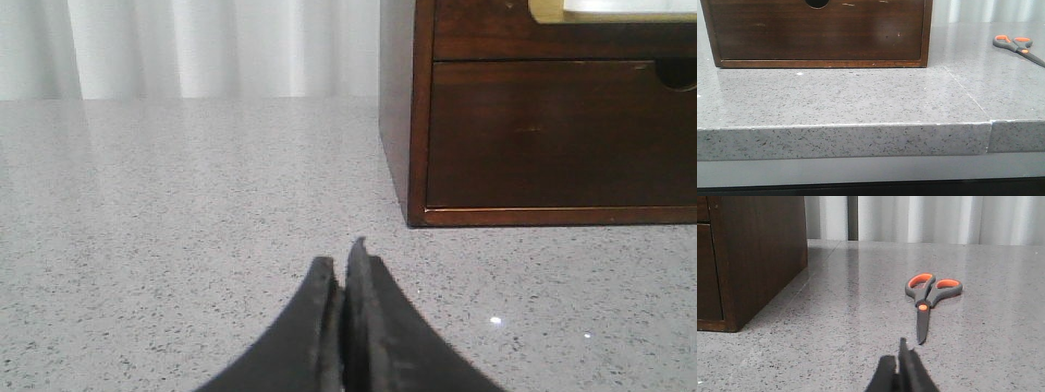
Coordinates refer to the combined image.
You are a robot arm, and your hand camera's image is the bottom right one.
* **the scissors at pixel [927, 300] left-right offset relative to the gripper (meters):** right 0.037
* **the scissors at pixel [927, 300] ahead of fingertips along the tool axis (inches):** 12.9
